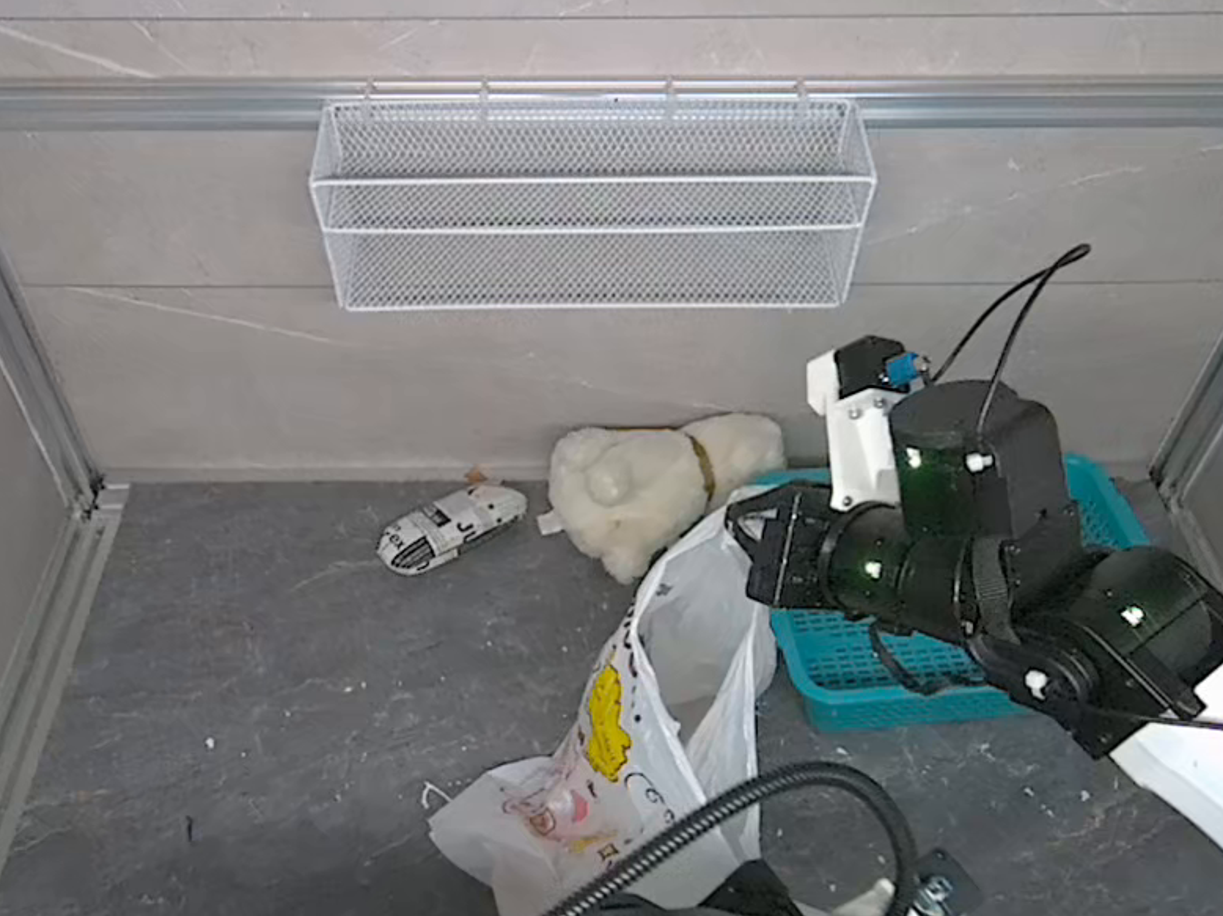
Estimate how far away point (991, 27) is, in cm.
90.2
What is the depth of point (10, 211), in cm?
103.4
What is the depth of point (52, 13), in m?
0.894
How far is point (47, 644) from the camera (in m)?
1.143
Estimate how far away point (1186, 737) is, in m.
0.452
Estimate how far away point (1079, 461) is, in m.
1.098
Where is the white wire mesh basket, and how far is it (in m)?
(767, 216), 0.903 m
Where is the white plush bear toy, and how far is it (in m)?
(621, 495), 1.064 m
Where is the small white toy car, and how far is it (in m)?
(433, 534), 1.137 m
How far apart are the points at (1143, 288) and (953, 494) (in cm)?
74.7
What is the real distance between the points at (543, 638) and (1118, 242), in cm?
64.7
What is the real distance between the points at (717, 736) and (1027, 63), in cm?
60.2
